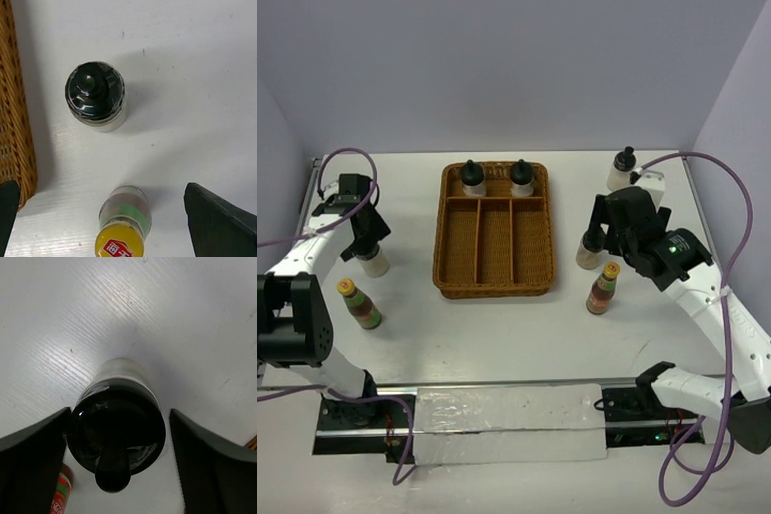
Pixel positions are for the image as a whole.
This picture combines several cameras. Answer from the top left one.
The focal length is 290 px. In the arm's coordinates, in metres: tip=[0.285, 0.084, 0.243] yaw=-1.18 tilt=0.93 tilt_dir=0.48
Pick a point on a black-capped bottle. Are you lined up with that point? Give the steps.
Black-capped bottle: at (94, 94)
Where the gripper would land if it went straight down: (130, 175)
Error right in the picture ≈ -0.022 m
Error up in the picture ≈ 0.075 m
Picture right, in the arm's axes = (cos(yaw), sin(yaw)) = (cos(-1.18), sin(-1.18)) = (0.381, -0.925)
Picture up, in the arm's axes = (-sin(yaw), cos(yaw)) = (0.925, 0.381)
Move = error right × picture right + error up × picture up = -0.022 × (0.381, -0.925) + 0.075 × (0.925, 0.381) = (0.061, 0.049) m
Goal = tip + move = (0.285, 0.084) + (0.061, 0.049) = (0.346, 0.133) m
Length of the move = √(0.061² + 0.049²) = 0.078 m
Lined up (within 0.02 m)? 0.078 ≥ 0.02, so no
